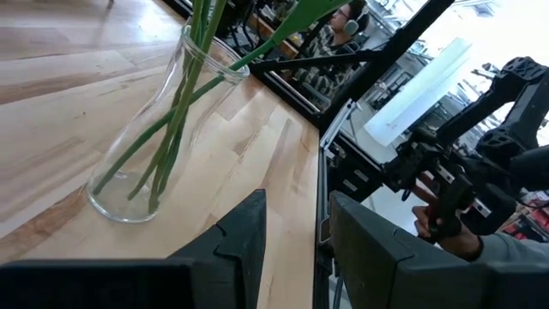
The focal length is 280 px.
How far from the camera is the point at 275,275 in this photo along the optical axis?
269 mm

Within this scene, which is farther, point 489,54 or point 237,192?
point 489,54

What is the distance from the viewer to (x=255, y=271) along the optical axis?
0.08 m

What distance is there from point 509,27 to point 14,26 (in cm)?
534.9

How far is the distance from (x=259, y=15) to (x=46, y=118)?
1.73 m

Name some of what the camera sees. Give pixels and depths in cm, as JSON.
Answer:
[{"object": "tulip vase", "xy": [164, 129], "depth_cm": 18.2}]

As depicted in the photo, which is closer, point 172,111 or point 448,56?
point 172,111

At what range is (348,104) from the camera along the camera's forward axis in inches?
27.05

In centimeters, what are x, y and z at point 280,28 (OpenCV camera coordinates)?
(0.3, -7.9, 17.1)

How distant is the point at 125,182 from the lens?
20.2cm

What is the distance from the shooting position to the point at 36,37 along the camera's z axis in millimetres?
291

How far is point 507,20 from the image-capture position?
12.729 feet

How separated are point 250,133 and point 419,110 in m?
4.40

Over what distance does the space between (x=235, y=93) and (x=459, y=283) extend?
529mm

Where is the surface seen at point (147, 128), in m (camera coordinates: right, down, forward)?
(-0.084, -0.019, 0.181)

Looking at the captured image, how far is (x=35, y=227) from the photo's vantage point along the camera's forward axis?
0.17 m

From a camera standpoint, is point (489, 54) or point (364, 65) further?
point (489, 54)

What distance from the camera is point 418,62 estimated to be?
14.084 feet
